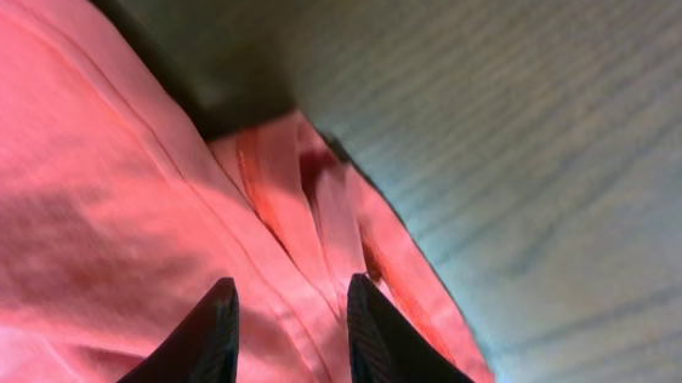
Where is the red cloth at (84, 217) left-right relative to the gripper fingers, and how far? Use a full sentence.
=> To be in line with the red cloth at (84, 217), the fingertips should slide 7.0 centimeters to the left.
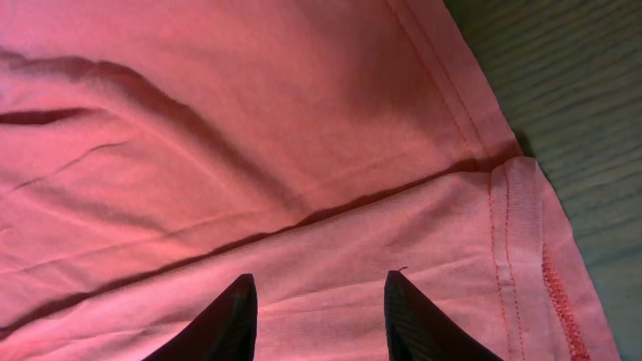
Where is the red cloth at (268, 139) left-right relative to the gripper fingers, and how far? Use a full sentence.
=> To be in line with the red cloth at (268, 139), the fingertips should slide 2.6 centimeters to the left.
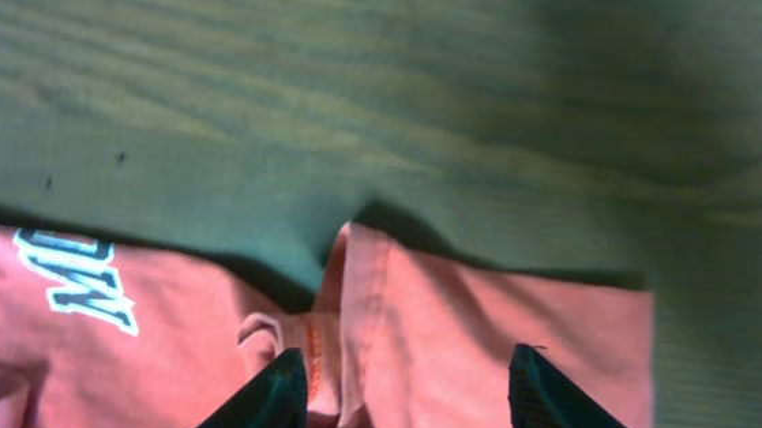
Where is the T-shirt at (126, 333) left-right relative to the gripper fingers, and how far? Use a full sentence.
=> To be in line with the T-shirt at (126, 333), the fingertips should slide 13.7 centimeters to the left.
